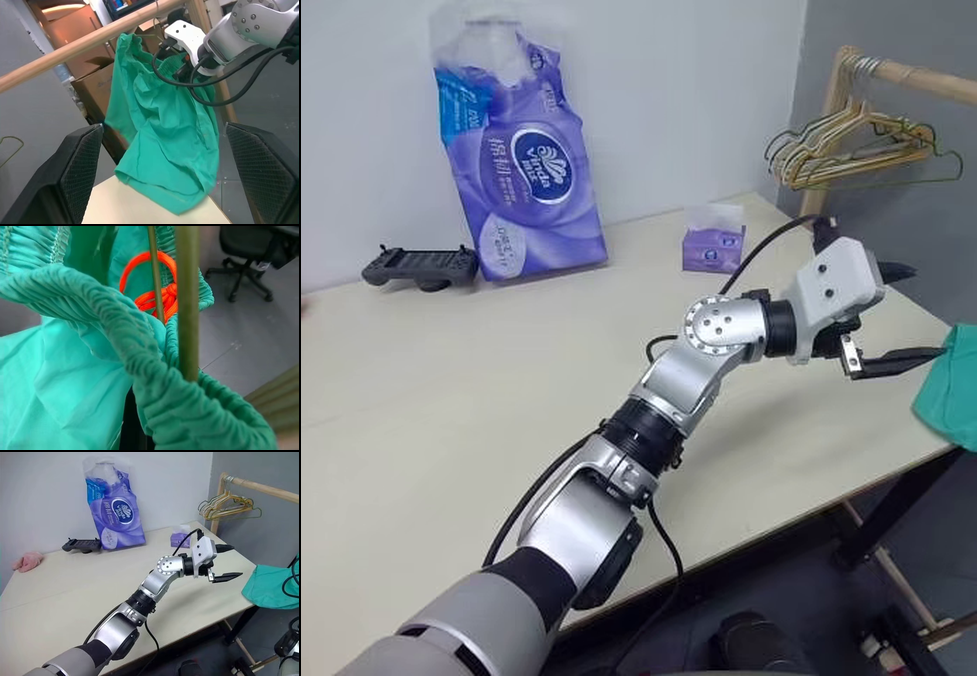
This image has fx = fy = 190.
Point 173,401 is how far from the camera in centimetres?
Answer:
Approx. 7.2 cm
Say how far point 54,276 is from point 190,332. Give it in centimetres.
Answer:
Approx. 6.2 cm
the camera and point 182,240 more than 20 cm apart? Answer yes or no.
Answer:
No
